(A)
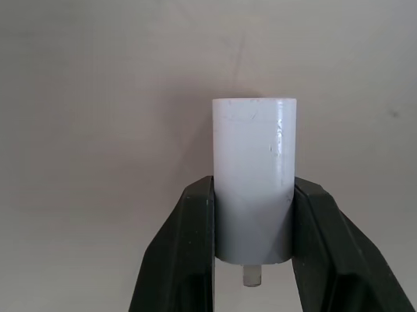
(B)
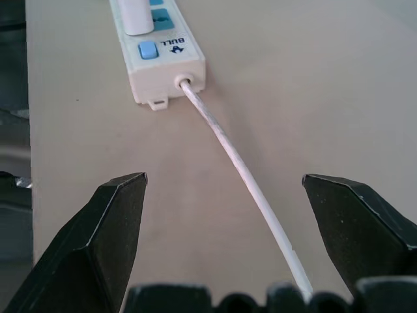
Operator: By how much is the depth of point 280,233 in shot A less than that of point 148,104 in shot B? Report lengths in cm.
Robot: 12.8 centimeters
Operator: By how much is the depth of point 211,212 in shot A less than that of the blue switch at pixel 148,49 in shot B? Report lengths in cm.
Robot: 10.6 centimeters
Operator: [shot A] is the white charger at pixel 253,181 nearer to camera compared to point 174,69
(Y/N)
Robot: Y
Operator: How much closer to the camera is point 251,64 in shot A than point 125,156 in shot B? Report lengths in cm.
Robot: 7.5 centimeters
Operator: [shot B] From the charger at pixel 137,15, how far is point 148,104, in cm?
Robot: approx. 6.5 centimeters
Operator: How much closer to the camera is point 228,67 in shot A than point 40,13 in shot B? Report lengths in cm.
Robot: 17.1 centimeters
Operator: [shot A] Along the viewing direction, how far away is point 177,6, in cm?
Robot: approx. 10.2 centimeters
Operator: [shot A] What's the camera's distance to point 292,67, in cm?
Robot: approx. 10.7 centimeters
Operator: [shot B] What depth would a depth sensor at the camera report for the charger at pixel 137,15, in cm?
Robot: approx. 18.6 centimeters
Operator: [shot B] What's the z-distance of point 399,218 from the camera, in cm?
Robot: approx. 6.2 centimeters
